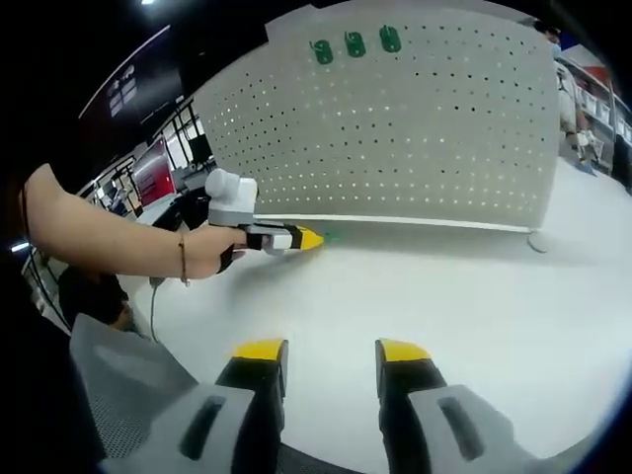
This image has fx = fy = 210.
(1) What is the depth value of the spot at (x=467, y=229)? No need to be exact.
Solution: 12 in
(2) What is the depth value of the white table @ (x=474, y=295)? No need to be exact.
Solution: 8 in
(3) What is the depth value of the green hook @ (x=330, y=237)? No need to be exact.
Solution: 15 in
(4) What is the depth value of the spot at (x=343, y=257)? No need to be exact.
Solution: 13 in
(5) What is the depth value of the spot at (x=478, y=207)? No need to be exact.
Solution: 11 in
(6) What is the depth value of the spot at (x=274, y=176)? No need to be exact.
Solution: 16 in
(7) Is the spot at (x=403, y=155) farther from the camera than the spot at (x=298, y=182)?
Solution: no
